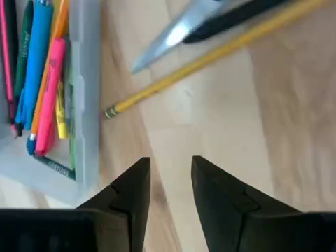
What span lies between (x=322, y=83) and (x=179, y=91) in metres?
0.087

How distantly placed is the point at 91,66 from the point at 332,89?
0.157 m

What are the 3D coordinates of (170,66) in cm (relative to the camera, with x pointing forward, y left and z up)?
(16.6, -0.1, 4.3)

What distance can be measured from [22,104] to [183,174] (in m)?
0.166

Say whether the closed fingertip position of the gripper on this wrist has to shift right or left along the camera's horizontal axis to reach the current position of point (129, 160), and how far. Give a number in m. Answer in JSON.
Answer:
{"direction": "left", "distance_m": 0.038}

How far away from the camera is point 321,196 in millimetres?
156

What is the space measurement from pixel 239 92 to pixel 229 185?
0.093 m

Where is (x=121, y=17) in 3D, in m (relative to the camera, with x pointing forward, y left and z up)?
(0.168, 0.035, 0.081)

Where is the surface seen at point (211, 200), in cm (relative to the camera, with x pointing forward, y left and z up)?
(8.0, -1.5, -2.6)

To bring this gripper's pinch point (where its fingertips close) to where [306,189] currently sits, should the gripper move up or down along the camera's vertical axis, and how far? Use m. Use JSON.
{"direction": "down", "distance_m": 0.022}

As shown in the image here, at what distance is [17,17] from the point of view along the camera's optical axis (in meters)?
0.198

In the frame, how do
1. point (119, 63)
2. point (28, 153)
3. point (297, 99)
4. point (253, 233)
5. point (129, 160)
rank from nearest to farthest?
1. point (253, 233)
2. point (297, 99)
3. point (119, 63)
4. point (129, 160)
5. point (28, 153)

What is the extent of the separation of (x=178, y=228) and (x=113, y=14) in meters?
0.190

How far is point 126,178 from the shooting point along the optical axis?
7.8 cm

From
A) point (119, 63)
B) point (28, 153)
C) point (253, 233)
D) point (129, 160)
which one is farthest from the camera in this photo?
point (28, 153)

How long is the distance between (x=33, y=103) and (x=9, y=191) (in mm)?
191

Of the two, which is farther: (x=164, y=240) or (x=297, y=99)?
(x=164, y=240)

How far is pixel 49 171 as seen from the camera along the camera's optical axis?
0.227m

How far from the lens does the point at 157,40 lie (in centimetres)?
16.3

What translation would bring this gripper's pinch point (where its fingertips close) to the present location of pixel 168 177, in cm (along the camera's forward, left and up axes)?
(8.7, 0.2, -2.5)

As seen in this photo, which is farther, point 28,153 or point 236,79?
point 28,153

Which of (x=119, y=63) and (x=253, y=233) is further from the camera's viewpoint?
(x=119, y=63)

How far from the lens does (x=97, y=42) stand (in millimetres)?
170

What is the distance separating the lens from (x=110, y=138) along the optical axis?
0.208 meters

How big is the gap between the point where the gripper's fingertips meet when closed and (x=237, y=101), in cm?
7.4

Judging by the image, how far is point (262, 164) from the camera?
16.4cm

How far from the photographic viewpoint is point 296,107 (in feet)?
0.476
